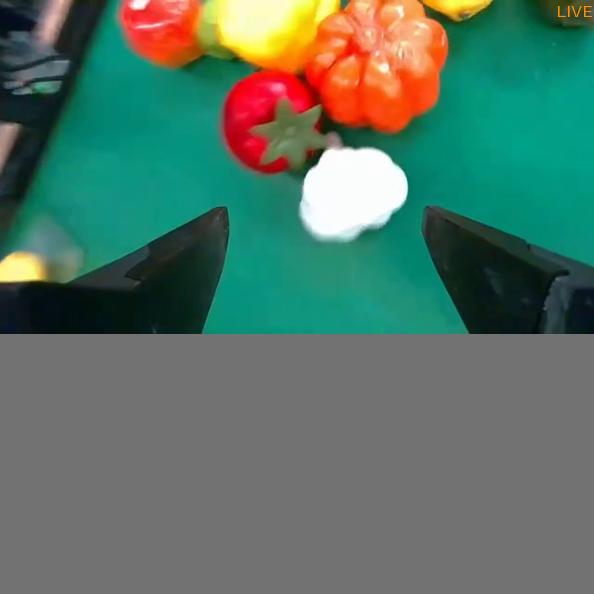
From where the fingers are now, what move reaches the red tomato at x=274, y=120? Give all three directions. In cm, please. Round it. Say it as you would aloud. left by three centimetres, then up by two centimetres, then forward by eight centimetres
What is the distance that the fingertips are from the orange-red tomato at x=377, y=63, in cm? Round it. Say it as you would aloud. ten centimetres
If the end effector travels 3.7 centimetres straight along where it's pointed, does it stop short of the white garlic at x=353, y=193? yes
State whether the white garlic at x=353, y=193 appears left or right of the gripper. right
